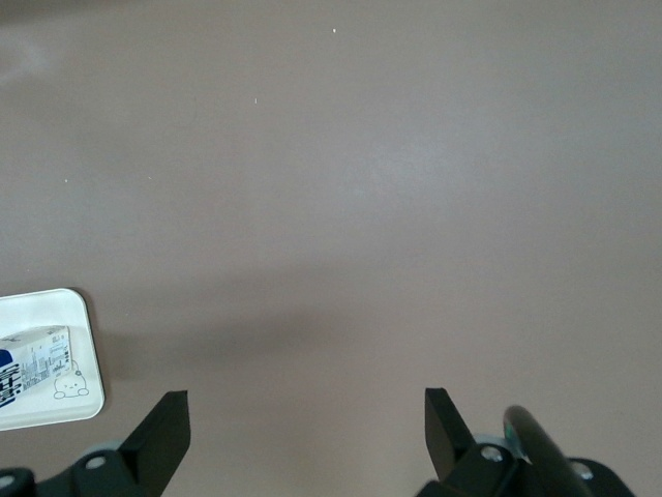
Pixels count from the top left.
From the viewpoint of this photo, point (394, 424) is 65 cm away.
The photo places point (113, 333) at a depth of 65 cm.
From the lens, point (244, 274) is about 63 cm away.
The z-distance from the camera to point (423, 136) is 60 cm.
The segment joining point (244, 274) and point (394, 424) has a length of 34 cm.
